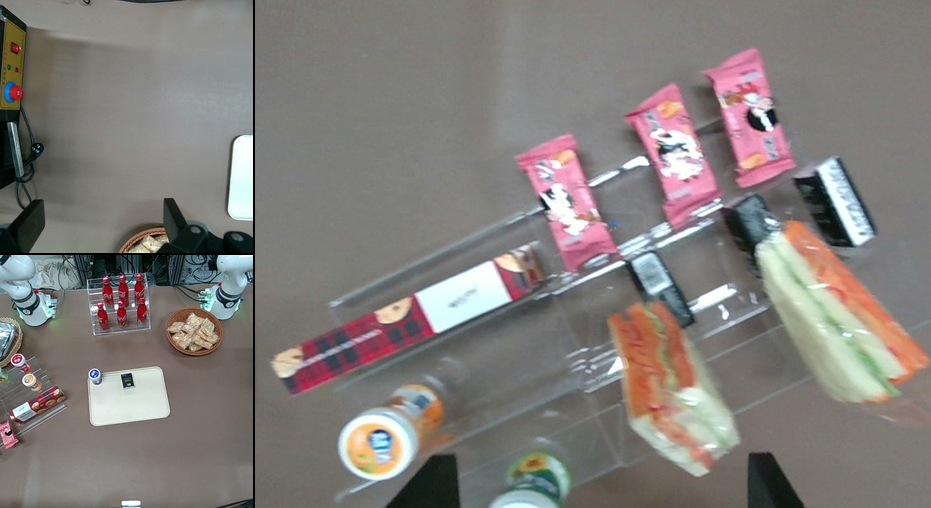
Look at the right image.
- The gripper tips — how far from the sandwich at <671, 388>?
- About 156 mm
